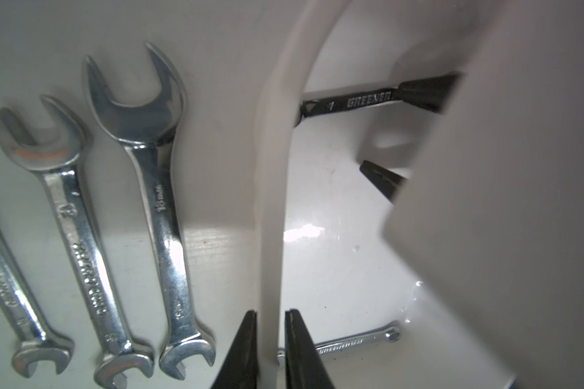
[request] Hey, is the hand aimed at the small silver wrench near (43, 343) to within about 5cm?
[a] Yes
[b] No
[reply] b
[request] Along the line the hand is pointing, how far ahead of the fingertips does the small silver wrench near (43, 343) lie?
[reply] 0.6cm
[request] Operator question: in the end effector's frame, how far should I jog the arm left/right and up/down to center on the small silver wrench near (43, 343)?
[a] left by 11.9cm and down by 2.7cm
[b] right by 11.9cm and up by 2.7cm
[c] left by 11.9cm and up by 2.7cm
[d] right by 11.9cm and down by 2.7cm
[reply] a
